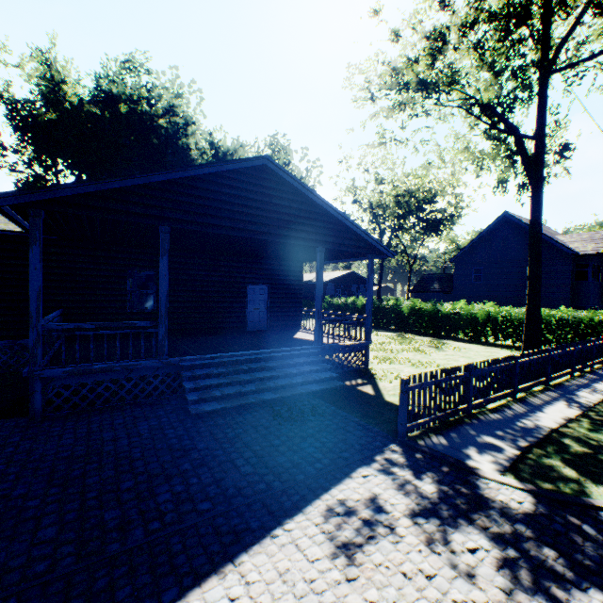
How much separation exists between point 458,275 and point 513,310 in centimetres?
1615

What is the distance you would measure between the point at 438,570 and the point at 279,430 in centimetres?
372

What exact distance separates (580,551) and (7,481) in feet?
24.9

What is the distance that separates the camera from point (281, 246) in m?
10.5

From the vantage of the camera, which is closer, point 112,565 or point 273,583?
point 273,583

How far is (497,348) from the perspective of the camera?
17562 millimetres

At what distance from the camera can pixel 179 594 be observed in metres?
2.85

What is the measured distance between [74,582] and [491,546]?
4.45m

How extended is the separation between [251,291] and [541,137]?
1556 centimetres

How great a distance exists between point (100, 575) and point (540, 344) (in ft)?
61.6

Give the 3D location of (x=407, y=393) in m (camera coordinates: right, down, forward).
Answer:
(2.10, 1.82, 5.96)

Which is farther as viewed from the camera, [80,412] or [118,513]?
[80,412]

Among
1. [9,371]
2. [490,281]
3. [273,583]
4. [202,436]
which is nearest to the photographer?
[273,583]

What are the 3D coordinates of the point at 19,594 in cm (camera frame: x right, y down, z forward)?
(-266, 276, 284)

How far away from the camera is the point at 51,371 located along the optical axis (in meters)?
6.44

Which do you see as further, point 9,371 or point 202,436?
point 9,371

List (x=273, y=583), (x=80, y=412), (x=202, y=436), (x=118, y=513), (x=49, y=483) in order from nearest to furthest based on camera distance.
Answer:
(x=273, y=583) → (x=118, y=513) → (x=49, y=483) → (x=202, y=436) → (x=80, y=412)

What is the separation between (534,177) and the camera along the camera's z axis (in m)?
14.9

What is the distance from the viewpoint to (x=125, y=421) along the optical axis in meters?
6.54

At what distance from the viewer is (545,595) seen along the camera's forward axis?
2.93 metres

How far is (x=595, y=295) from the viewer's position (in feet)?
84.2

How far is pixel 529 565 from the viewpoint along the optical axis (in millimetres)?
3254

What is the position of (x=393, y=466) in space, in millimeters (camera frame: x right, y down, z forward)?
(1551, 2791, 5090)
